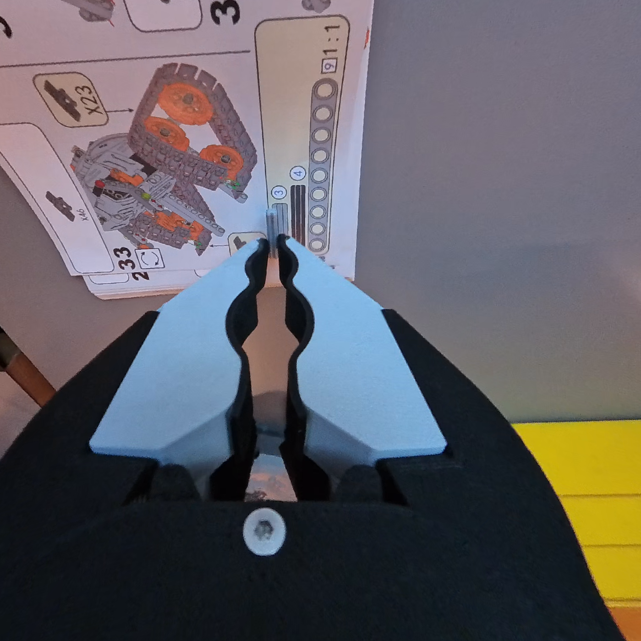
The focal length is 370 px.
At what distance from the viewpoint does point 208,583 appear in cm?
4.9

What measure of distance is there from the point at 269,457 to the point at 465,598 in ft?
0.75

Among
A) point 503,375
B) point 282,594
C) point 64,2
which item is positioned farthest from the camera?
point 503,375

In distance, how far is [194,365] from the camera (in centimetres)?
7.9

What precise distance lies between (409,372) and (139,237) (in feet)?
0.41

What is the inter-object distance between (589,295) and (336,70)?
0.564ft

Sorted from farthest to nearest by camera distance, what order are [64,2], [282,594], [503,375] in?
[503,375] > [64,2] > [282,594]

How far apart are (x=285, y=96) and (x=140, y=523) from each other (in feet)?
0.38

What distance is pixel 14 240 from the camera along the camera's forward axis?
14.2 cm

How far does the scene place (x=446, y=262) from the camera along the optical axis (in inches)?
6.97

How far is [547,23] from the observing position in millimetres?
109

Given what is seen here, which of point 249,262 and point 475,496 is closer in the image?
point 475,496

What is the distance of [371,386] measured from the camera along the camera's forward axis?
7.9 cm

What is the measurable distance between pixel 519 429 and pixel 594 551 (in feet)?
0.24

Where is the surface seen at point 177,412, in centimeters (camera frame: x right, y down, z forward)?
(-2.8, 1.7, 7.0)

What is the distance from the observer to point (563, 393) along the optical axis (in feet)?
0.90

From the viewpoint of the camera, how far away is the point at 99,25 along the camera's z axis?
8.3 centimetres

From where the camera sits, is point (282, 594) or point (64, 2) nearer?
point (282, 594)

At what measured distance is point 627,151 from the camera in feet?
0.47

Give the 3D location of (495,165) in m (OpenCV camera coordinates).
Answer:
(0.065, -0.060, 0.142)

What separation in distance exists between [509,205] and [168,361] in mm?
146

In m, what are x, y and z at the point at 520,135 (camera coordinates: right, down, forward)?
(0.070, -0.067, 0.134)
